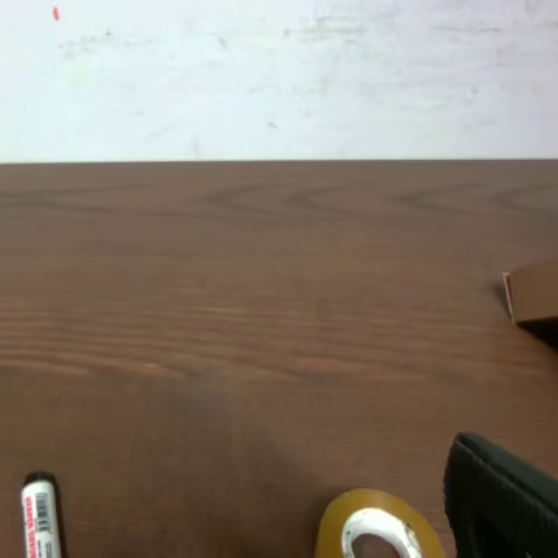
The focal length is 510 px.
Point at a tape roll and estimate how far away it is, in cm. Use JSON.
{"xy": [366, 512], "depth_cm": 23.2}
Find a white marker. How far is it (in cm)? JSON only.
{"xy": [42, 518], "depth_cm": 24.0}
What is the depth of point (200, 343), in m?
0.357
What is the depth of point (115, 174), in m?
0.595
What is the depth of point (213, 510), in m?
0.254
